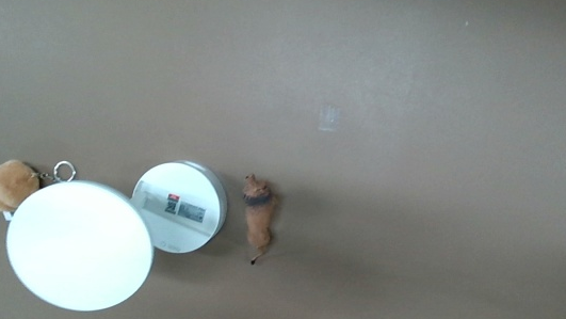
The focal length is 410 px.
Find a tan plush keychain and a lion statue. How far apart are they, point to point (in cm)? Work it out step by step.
Tan plush keychain: at (10, 184), depth ≈ 53.5 cm
Lion statue: at (259, 218), depth ≈ 48.7 cm
Gap in the image plane ≈ 33.2 cm
Depth gap = 53.5 - 48.7 = 4.8 cm
Total distance = sqrt(gap in the image plane^2 + depth gap^2) = sqrt(33.2^2 + 4.8^2) = 33.5 cm
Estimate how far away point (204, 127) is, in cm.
53.3
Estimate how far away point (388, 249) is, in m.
0.533
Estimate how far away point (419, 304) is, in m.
0.540
